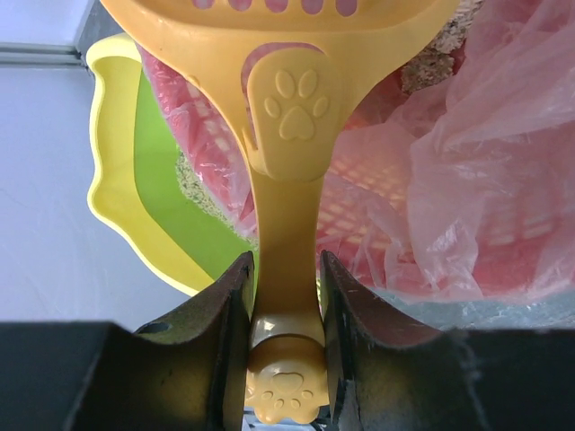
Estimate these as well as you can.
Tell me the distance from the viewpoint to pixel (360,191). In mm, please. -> 162 mm
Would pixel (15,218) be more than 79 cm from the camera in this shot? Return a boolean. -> false
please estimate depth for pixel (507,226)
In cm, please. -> 11.3 cm
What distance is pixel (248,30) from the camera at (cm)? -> 8.6 cm
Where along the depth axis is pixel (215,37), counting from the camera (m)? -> 0.087 m
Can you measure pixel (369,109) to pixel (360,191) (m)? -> 0.112 m
